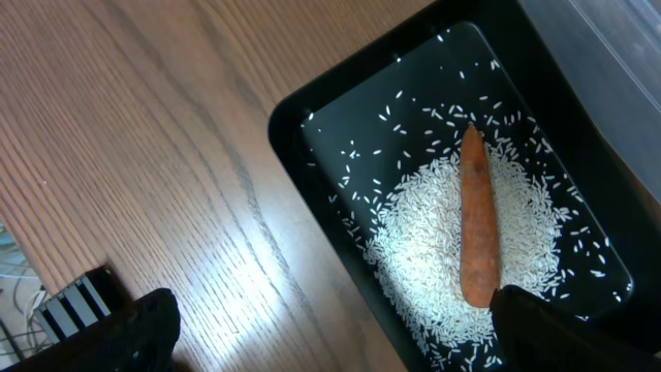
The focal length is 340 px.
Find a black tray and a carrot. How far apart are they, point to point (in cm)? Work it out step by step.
Black tray: pixel (497, 17), depth ≈ 23.3 cm
Carrot: pixel (480, 246), depth ≈ 23.3 cm
Difference in the image plane ≈ 16.1 cm
Depth difference = 23.3 - 23.3 = 0.0 cm
Total distance = √(difference in the image plane² + depth difference²) = √(16.1² + 0.0²) = 16.1 cm
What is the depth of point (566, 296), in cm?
25.3
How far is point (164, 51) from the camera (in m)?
0.27
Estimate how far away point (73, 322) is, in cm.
27.5
